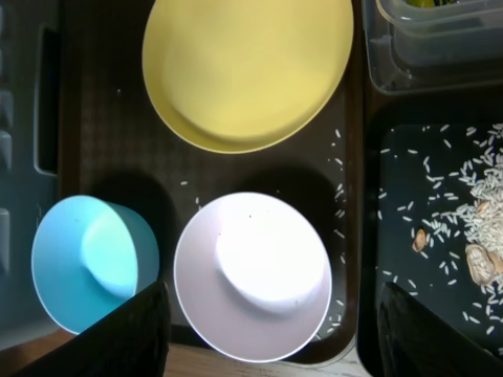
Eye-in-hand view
the white bowl near [250, 263] offset left or right of the jaws: left: 0.017 m
the white bowl near [250, 263] along-axis offset from the fingertips: 0.160 m
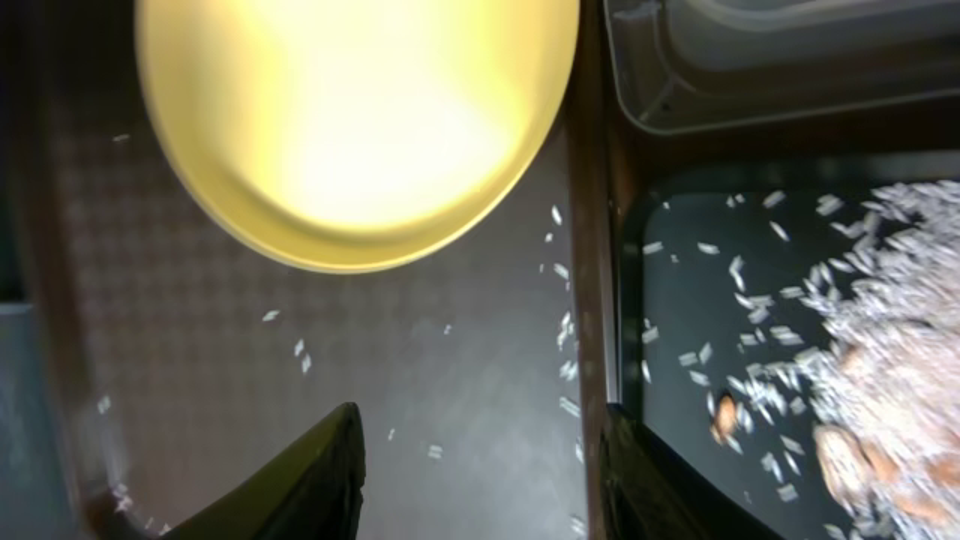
the plate near [351, 114] offset left or right of the jaws: left: 0.053 m
the plate near [351, 114] along-axis offset from the fingertips: 0.143 m
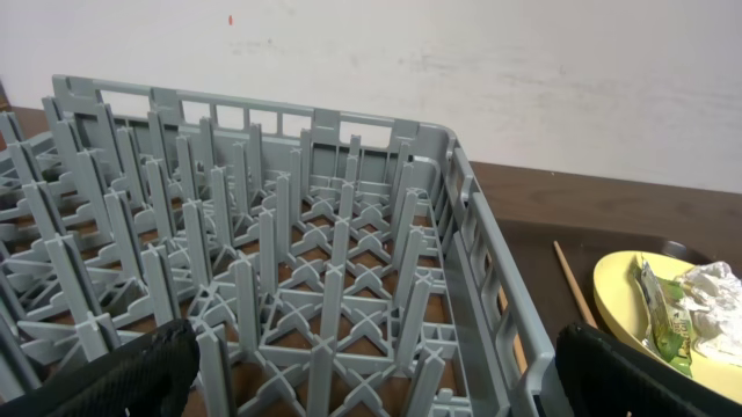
the plate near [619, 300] offset left or right of the jaws: right: 0.236 m
the plate along-axis offset from the fingertips: 0.214 m
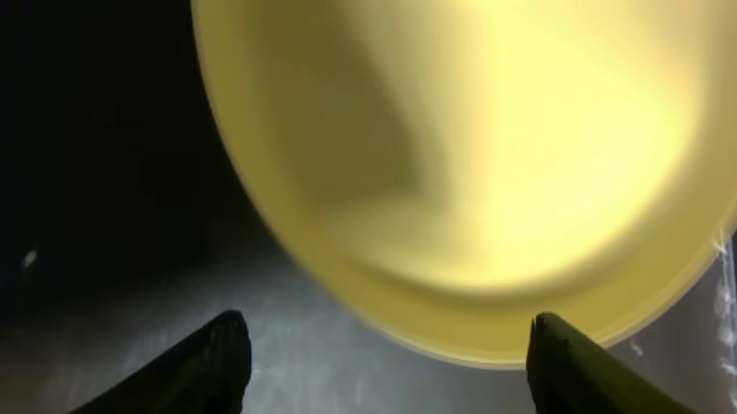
the plate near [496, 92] offset left or right of the jaws: right: 0.034 m
the plate along-axis offset from the fingertips: 0.062 m
